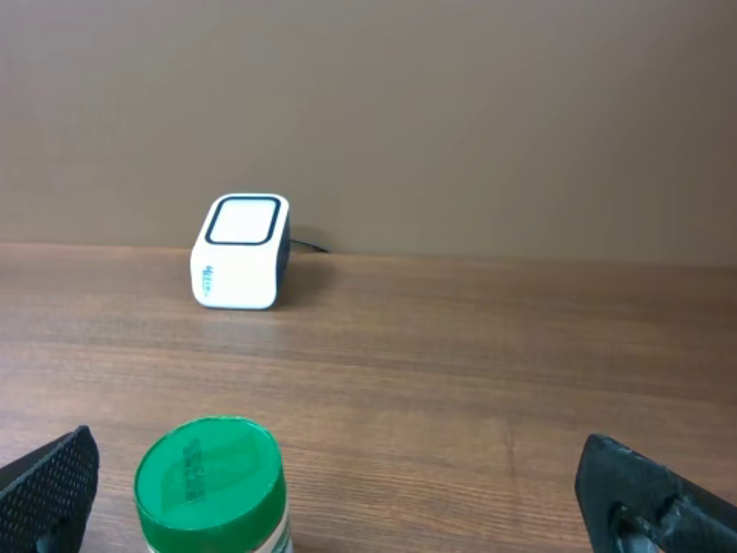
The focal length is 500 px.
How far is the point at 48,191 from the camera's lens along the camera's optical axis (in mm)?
642

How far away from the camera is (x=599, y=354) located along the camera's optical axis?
0.450 m

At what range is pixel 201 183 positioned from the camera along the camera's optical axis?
619 mm

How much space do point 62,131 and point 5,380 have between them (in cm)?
34.7

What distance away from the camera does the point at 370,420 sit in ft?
1.213

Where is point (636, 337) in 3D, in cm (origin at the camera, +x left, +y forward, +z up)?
(-24.7, 47.4, -5.6)

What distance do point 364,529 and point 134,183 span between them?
0.526 meters

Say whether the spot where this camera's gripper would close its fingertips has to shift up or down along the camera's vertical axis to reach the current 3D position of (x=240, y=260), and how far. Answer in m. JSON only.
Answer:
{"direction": "up", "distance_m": 0.051}

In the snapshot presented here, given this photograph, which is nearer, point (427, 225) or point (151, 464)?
point (151, 464)

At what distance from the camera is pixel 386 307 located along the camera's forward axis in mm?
519

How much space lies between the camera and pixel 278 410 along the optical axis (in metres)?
0.376

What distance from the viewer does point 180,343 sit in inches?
17.95

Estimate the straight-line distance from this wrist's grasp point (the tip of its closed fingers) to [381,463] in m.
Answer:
0.255

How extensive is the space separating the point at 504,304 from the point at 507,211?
0.435 feet

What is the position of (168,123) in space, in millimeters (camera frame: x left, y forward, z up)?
(243, 587, 185)

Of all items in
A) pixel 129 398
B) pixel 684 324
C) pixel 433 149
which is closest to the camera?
pixel 129 398

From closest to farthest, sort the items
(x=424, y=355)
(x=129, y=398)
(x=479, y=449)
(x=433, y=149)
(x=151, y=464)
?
(x=151, y=464), (x=479, y=449), (x=129, y=398), (x=424, y=355), (x=433, y=149)

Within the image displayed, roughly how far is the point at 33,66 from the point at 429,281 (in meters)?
0.538

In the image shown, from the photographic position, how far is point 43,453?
7.7 centimetres

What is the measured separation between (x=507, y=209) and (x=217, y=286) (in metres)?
0.346

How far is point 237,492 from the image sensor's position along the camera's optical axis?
0.681ft

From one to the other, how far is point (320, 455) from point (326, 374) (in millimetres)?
91

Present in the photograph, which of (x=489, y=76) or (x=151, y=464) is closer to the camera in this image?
(x=151, y=464)

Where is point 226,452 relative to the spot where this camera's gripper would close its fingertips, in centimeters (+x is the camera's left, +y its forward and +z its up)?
(6.0, 13.3, -4.7)

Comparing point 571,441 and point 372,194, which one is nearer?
point 571,441

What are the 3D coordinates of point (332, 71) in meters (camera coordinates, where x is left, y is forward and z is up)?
(0.040, 0.546, 0.226)

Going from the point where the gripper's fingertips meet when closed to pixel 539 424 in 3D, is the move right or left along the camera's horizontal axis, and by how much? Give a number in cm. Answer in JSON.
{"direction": "right", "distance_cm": 13.0}
